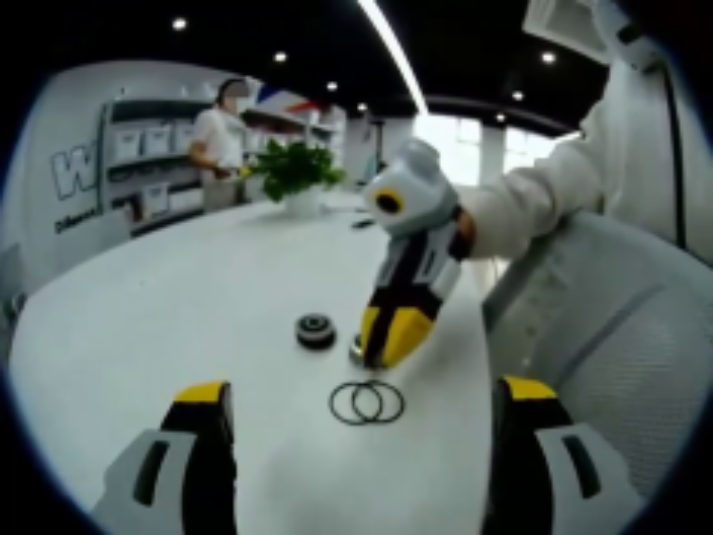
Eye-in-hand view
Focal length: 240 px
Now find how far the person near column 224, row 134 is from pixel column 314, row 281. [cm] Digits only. 142.5
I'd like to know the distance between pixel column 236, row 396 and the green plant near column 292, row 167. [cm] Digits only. 76.7
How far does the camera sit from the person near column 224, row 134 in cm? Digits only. 113.2
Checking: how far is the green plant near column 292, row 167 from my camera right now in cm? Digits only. 74.8
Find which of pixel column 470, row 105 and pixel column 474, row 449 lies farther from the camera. pixel column 470, row 105
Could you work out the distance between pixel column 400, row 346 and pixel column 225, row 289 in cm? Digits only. 29.9
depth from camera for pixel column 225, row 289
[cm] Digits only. 33.4
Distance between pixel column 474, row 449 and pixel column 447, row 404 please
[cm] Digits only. 5.1
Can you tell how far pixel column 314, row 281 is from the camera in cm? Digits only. 37.8
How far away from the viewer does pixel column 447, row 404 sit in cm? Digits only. 17.3
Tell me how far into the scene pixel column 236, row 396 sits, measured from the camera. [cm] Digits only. 16.6
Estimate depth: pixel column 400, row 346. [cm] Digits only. 16.7
